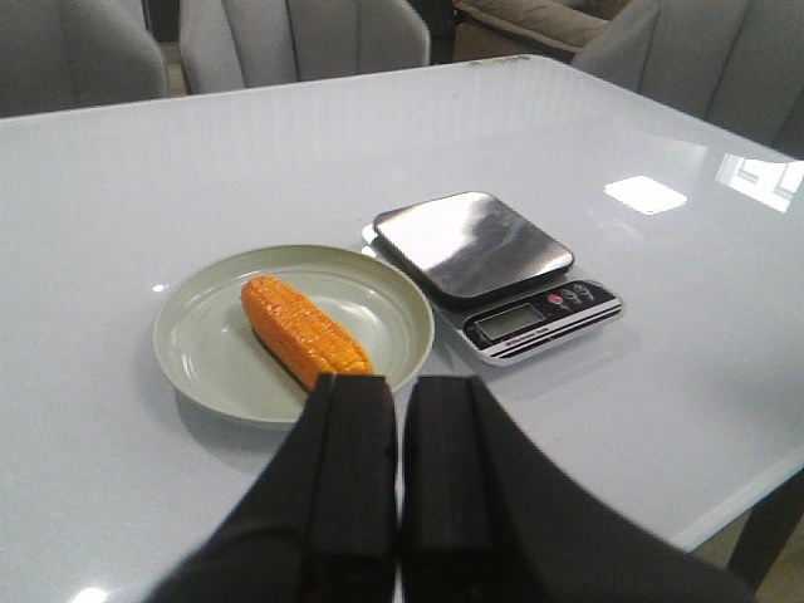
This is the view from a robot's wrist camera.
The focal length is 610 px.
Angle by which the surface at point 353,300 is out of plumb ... 83°
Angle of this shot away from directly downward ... 52°
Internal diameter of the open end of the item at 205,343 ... 182 millimeters
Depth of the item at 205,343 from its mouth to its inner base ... 22 millimeters
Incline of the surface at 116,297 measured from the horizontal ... 0°
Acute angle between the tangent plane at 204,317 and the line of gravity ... 72°
